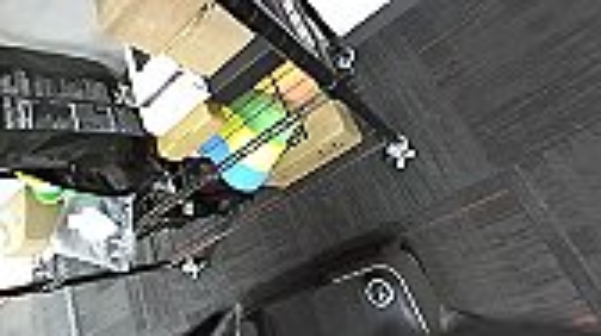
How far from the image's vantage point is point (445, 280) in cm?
88.4

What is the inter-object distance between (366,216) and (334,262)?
0.628ft

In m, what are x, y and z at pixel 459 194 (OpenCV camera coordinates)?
(0.478, 0.069, 0.888)

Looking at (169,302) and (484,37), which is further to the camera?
(169,302)

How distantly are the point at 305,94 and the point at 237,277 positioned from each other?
0.82 m

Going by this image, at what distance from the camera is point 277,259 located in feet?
3.79

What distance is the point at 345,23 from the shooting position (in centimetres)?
99.6

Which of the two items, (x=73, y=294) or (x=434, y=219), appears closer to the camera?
(x=434, y=219)

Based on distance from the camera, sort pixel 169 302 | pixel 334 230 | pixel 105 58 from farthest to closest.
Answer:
pixel 169 302
pixel 334 230
pixel 105 58

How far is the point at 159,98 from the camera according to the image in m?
0.49

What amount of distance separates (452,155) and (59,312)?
2.18 m

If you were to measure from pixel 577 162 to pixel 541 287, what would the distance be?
0.32 meters

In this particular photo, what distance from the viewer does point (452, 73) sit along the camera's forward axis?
3.041 feet

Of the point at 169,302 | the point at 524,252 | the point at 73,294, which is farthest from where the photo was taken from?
the point at 73,294

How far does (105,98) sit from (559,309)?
1.13 m

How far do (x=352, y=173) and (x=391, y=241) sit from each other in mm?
250

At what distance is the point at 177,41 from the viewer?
1.417 feet

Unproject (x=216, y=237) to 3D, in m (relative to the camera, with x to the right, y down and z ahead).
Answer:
(-0.255, 0.227, 1.057)

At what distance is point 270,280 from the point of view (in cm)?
115.7

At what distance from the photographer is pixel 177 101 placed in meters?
0.49

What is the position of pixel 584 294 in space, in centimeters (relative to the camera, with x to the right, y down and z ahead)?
(70.0, 29.7, 74.0)

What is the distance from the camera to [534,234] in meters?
0.80

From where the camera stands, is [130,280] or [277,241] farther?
[130,280]
